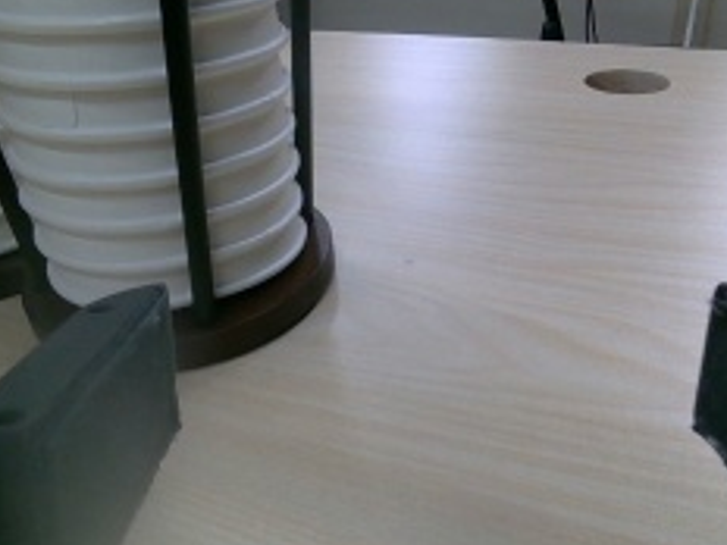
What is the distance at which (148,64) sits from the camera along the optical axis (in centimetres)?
17.1

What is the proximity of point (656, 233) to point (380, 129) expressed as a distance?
16.2 centimetres

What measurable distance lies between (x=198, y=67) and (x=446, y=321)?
107 mm

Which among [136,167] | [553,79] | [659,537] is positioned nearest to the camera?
[659,537]

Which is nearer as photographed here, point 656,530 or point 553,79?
point 656,530

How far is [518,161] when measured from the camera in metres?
0.320

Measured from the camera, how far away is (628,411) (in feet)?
0.592

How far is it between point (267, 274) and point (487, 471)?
0.092 meters

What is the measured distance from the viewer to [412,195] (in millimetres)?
299

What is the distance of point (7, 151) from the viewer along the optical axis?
0.202 metres

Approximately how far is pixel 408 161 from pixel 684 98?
17.1 centimetres

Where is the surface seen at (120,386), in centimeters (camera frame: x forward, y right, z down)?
(8.3, -2.9, 1.4)

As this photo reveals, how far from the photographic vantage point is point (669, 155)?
1.034ft

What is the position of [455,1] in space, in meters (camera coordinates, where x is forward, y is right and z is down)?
(1.539, 0.210, -0.614)

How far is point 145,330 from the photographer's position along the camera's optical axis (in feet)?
0.299

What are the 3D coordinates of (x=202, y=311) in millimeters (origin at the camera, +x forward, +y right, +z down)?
(204, -48, 12)

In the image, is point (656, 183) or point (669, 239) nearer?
point (669, 239)

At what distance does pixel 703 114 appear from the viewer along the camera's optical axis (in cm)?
35.4

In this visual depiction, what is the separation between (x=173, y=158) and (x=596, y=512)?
0.456ft

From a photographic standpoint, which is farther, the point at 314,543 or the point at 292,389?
the point at 292,389

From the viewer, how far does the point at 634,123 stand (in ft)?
1.148

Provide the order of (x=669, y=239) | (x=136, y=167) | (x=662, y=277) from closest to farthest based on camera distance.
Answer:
(x=136, y=167) → (x=662, y=277) → (x=669, y=239)

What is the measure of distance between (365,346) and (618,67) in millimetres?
314
